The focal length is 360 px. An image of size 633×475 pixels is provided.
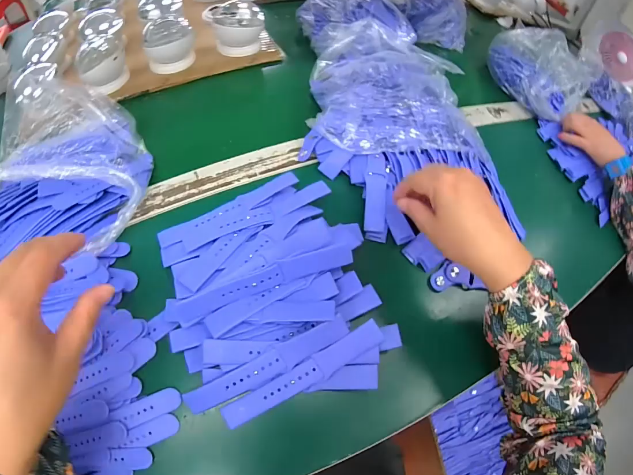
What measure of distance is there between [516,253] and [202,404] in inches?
11.39

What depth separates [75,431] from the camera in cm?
22.8

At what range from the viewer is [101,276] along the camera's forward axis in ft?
0.978

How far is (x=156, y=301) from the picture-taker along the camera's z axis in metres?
0.314

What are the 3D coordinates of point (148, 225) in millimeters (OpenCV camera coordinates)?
(-180, -16, 353)

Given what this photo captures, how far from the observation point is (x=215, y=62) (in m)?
0.476

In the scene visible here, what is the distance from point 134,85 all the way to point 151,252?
286 mm

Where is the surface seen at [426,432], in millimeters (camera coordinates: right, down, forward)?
(191, 313, 502)

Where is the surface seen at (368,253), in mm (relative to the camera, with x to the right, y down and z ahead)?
(68, 20, 459)

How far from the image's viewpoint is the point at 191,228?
13.73 inches

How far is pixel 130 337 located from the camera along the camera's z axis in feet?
0.944

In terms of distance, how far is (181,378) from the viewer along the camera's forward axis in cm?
28.8

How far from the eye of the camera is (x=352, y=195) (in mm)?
406

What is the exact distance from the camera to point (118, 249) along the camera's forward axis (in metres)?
0.326

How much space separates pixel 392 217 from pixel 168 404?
0.290 meters
